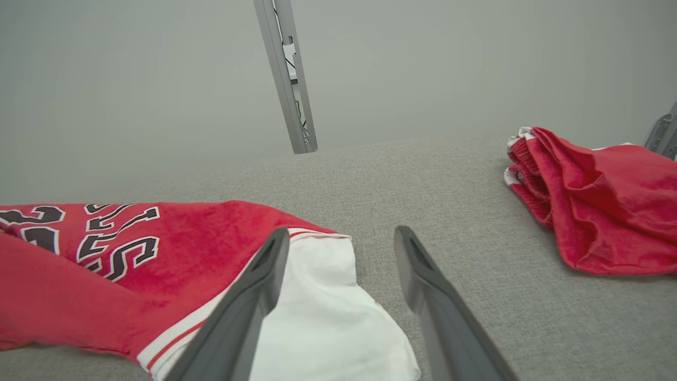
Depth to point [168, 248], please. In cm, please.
20.7 cm

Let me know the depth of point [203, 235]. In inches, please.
8.0 in

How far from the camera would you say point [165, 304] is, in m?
0.177 m

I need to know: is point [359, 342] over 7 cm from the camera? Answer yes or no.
yes

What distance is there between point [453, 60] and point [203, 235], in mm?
634 mm

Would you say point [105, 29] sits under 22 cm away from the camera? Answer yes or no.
no

